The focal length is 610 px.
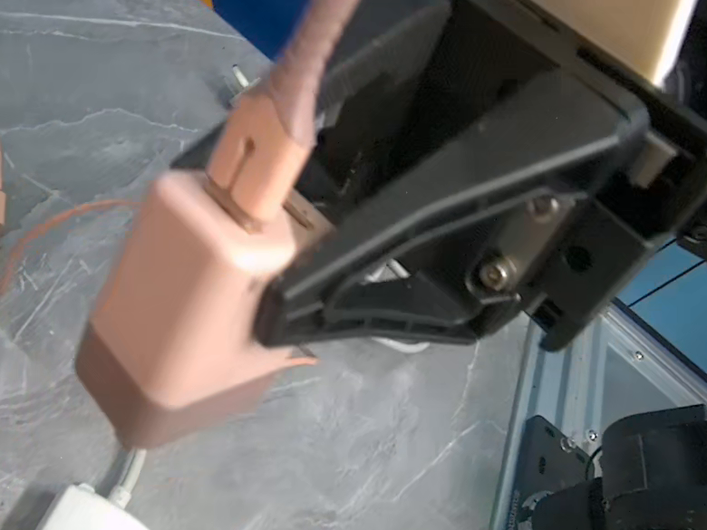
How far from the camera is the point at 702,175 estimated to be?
14.2cm

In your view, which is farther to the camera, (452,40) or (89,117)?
(89,117)

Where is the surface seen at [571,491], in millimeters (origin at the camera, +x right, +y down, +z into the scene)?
(149, 149, 435)

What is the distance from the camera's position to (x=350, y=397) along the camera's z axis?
43.5cm

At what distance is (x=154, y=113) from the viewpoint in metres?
0.473

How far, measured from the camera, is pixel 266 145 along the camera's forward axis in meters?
0.098

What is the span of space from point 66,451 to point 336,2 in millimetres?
293

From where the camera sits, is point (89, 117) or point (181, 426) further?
point (89, 117)

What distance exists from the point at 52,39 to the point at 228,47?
163 mm

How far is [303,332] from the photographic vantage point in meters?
0.120

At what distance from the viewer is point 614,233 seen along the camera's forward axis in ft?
0.494

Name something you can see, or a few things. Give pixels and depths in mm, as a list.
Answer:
- plug (188, 301): 102 mm

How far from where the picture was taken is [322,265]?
10.9 cm

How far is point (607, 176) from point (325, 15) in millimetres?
75

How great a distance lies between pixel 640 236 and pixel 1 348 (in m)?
0.313

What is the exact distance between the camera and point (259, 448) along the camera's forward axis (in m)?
0.373

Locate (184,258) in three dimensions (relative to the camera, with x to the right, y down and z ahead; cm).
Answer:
(-2.9, -0.1, 10.2)

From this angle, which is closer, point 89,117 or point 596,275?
point 596,275
